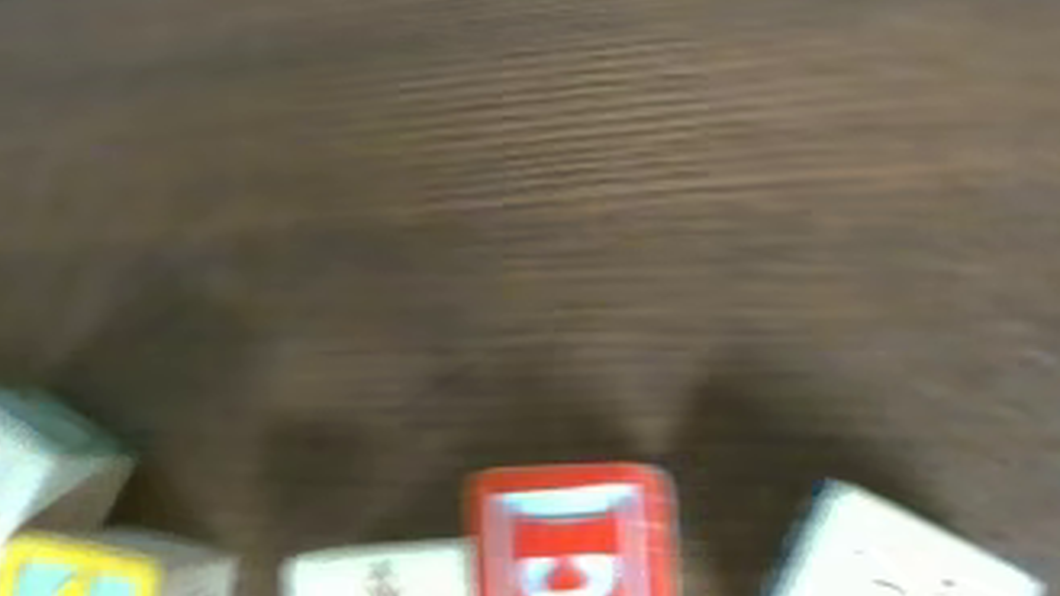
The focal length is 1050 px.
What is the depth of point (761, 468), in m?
0.189
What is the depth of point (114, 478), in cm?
20.5
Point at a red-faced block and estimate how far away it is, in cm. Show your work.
Position in the image: (578, 571)
Edge pixels: (478, 572), (674, 562)
Apparent span = sqrt((674 - 478)**2 + (572 - 562)**2) = 196 px
Real span ~ 3.0 cm
Depth = focal length * real span / apparent span = 1050 * 3.0 / 196 = 16.1 cm
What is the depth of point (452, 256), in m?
0.206
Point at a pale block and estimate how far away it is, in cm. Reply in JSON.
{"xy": [884, 584], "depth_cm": 15.3}
